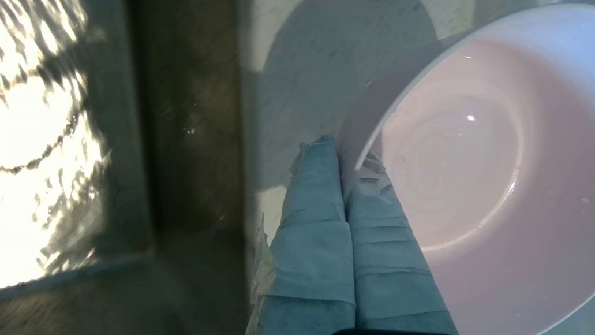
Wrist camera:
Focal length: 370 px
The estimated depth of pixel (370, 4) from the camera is 8 in.
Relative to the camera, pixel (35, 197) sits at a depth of 13 in.
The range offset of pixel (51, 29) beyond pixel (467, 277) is 4 in.
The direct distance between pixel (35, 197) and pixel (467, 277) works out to 13 in.
